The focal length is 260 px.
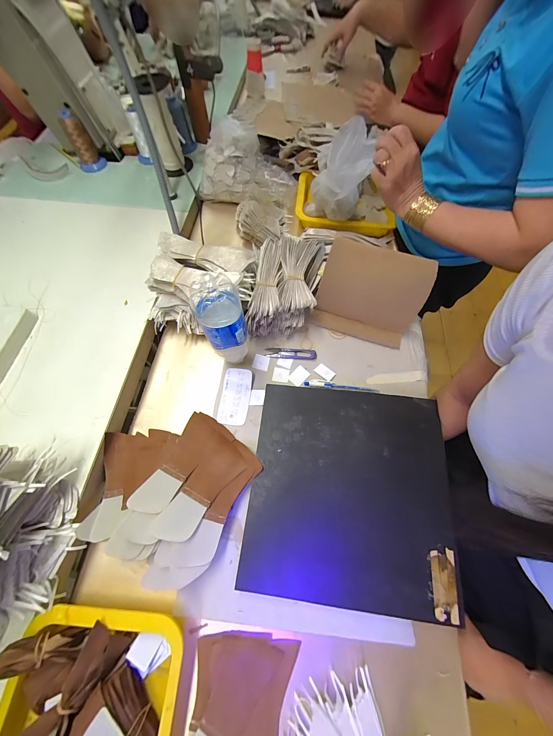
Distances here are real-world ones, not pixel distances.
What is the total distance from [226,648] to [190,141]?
3.551 feet

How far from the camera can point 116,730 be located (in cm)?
26.5

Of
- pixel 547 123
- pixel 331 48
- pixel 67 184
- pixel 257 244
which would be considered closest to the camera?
pixel 547 123

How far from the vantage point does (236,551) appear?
1.245 feet

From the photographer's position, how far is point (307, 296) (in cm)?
46.9

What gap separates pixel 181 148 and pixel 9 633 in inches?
38.51

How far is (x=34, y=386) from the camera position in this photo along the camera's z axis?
1.493ft

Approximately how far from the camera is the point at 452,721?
31.4 cm

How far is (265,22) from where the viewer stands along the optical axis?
1.05m

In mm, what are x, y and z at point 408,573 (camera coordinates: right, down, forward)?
(182, 283, 351)

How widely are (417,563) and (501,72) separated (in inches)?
25.88

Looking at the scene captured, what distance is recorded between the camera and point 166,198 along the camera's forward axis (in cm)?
54.2

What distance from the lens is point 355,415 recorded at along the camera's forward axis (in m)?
0.44

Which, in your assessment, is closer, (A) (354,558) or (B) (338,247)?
(A) (354,558)

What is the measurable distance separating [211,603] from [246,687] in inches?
3.78

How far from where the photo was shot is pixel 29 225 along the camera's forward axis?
0.58 m

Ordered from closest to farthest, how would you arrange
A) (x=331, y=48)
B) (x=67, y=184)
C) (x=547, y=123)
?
(x=547, y=123) → (x=67, y=184) → (x=331, y=48)

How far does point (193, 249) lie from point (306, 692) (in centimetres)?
67.6

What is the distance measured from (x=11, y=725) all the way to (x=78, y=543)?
0.584 feet

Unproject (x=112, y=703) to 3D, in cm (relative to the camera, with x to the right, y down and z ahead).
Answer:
(-17.8, 36.4, 27.6)

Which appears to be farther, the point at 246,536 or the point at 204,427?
the point at 204,427

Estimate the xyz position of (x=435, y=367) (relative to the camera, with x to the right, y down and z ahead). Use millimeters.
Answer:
(879, -3, 1407)

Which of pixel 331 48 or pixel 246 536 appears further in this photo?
pixel 331 48
